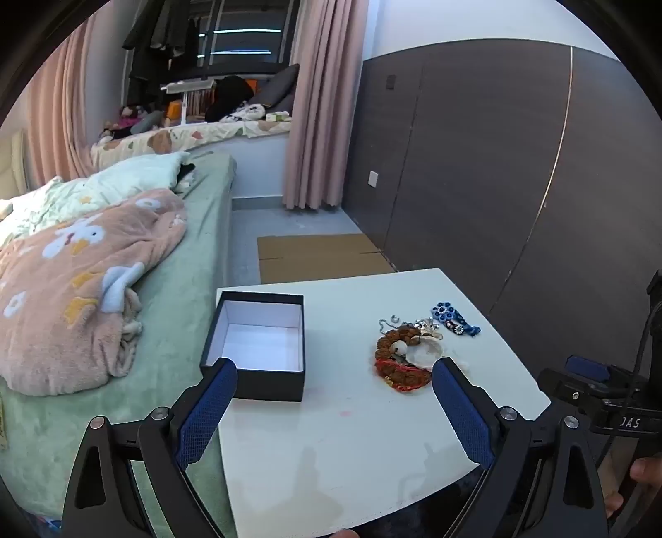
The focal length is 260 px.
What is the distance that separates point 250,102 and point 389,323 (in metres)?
1.979

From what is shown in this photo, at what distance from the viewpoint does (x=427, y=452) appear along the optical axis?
215 millimetres

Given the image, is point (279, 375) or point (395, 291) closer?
point (279, 375)

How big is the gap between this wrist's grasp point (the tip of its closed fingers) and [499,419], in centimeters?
8.8

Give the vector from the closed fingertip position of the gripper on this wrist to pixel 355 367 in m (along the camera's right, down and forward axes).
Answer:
(0.027, 0.062, 0.170)

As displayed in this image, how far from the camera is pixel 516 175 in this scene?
21.89 inches

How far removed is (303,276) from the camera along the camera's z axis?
1.144 metres

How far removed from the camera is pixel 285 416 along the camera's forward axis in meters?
0.237

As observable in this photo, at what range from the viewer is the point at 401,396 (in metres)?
0.272

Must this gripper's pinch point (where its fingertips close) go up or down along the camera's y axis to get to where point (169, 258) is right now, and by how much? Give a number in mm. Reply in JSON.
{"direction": "up", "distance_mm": 92}

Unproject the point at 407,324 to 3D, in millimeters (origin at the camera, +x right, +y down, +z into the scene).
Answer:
(110, 53, 363)

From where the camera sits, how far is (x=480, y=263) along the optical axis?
75.5 cm

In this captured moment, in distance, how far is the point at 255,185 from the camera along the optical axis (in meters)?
1.593

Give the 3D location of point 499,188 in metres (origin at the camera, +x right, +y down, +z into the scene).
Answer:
(0.518, -0.309, 0.630)

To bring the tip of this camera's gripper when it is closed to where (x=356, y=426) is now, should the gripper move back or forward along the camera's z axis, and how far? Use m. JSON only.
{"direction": "forward", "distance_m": 0.107}

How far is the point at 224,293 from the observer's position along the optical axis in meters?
0.289

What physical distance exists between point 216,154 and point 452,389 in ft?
5.270

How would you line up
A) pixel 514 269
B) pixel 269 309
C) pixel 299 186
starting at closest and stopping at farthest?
pixel 269 309 → pixel 514 269 → pixel 299 186

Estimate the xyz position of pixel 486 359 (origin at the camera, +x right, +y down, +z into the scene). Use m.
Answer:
(0.229, 0.107, 0.321)

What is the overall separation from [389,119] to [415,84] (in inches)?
10.58

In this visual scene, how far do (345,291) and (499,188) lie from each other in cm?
63.0

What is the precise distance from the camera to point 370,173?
1375mm

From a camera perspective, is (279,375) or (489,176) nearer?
(279,375)

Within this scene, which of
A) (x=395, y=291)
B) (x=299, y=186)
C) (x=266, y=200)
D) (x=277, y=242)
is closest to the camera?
(x=395, y=291)

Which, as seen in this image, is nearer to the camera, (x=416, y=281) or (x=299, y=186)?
(x=416, y=281)

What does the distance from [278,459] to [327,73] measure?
168.7 cm

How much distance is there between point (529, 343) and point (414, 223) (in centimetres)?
70.8
